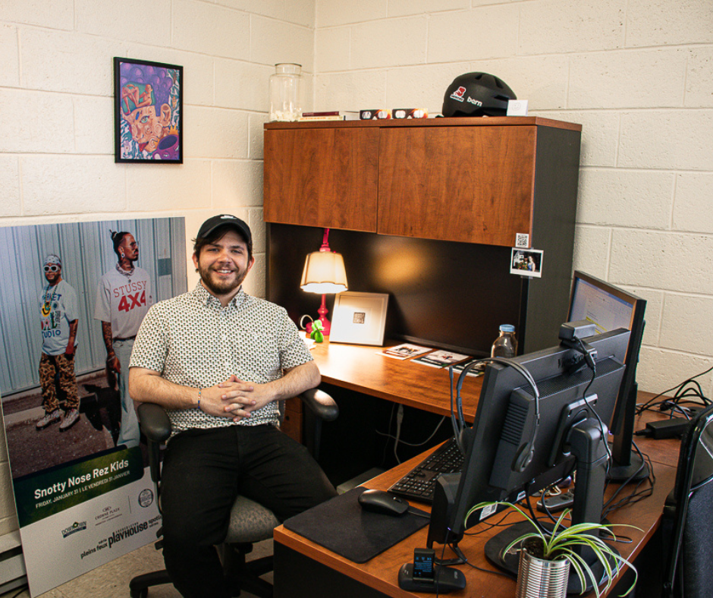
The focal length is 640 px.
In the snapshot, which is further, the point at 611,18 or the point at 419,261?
the point at 419,261

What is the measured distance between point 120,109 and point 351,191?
960mm

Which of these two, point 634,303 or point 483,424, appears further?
point 634,303

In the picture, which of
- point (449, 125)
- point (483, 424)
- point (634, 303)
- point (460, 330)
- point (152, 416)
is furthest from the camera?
point (460, 330)

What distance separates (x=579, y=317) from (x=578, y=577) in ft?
3.00

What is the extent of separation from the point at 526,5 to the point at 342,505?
2.09 metres

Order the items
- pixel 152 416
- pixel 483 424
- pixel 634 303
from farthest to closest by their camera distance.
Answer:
pixel 152 416
pixel 634 303
pixel 483 424

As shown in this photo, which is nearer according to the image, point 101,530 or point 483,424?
point 483,424

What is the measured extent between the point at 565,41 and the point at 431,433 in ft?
5.87

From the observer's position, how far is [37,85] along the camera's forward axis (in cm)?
229

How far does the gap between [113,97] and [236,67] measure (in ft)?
2.16

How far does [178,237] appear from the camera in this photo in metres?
2.80

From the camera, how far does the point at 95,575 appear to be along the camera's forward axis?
2494 millimetres

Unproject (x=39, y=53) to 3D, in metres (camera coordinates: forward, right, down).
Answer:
(2.28, -1.13, -0.87)

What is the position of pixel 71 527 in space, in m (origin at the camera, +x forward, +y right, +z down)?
(2.48, -1.10, 0.88)

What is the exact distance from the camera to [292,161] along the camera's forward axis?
2.86 m

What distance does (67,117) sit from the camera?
2.38m

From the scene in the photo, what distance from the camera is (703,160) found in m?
2.27

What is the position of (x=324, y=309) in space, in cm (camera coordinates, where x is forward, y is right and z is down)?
(309, -15, 5)

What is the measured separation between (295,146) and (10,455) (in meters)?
1.66

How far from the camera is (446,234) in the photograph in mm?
2402

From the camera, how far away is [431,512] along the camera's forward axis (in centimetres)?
134

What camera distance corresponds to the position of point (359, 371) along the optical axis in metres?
2.55
